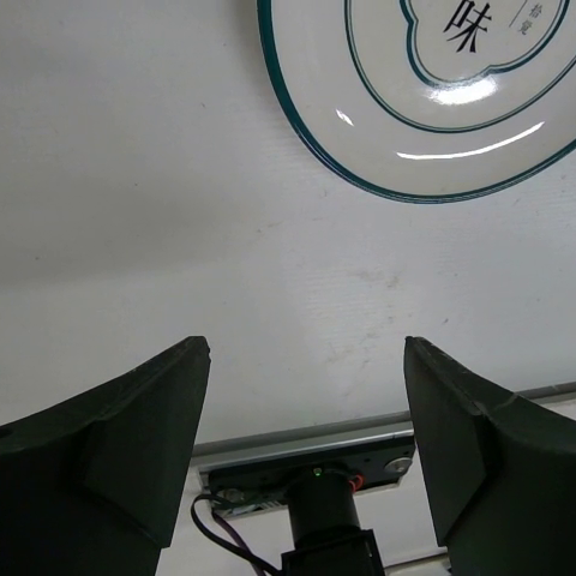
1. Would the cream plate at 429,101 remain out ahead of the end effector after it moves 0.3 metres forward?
Nope.
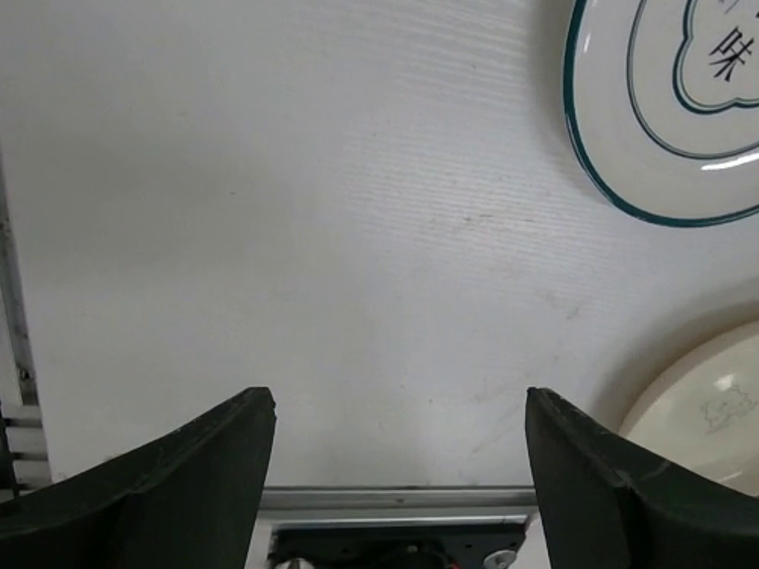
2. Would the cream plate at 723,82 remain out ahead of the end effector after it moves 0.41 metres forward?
Nope.
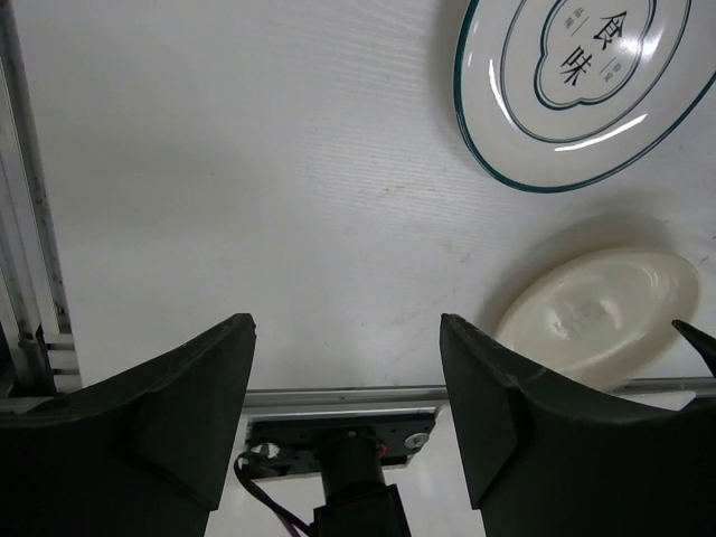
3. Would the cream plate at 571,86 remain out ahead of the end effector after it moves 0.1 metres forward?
Yep.
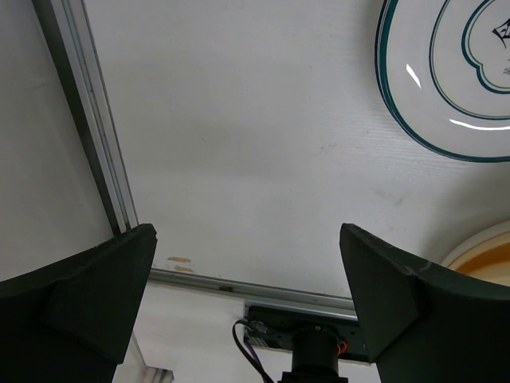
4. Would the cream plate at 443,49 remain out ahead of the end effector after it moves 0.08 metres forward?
Yep.
